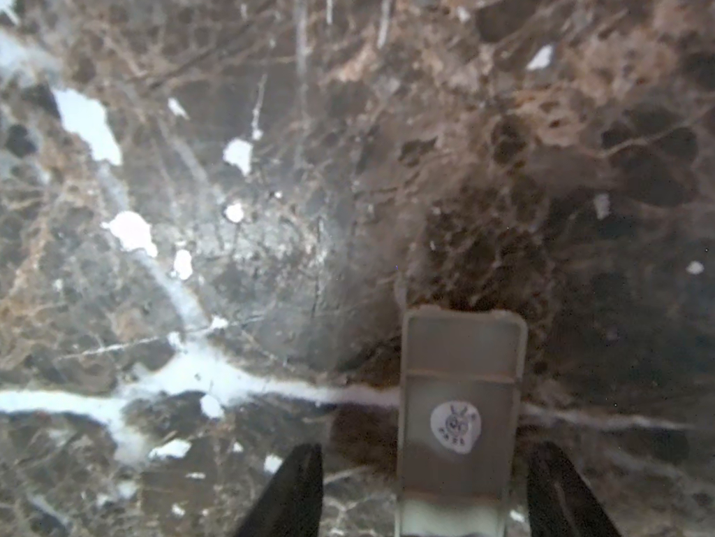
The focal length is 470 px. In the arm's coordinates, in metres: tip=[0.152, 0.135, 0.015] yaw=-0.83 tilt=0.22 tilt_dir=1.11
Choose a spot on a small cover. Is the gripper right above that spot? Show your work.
Small cover: pixel (457, 368)
Spot straight below the gripper: (416, 466)
Offset right in the image ≈ 0.008 m
Offset up in the image ≈ 0.020 m
Image right, in the arm's axes = (cos(yaw), sin(yaw)) = (cos(-0.83), sin(-0.83)) = (0.675, -0.738)
Image up, in the arm's axes = (-sin(yaw), cos(yaw)) = (0.738, 0.675)
Move = offset right × image right + offset up × image up = 0.008 × (0.675, -0.738) + 0.020 × (0.738, 0.675) = (0.020, 0.008) m
Target = tip + move = (0.152, 0.135) + (0.020, 0.008) = (0.172, 0.143) m
Distance to move = √(0.020² + 0.008²) = 0.022 m
Lined up (within 0.02 m)? 0.022 ≥ 0.02, so no
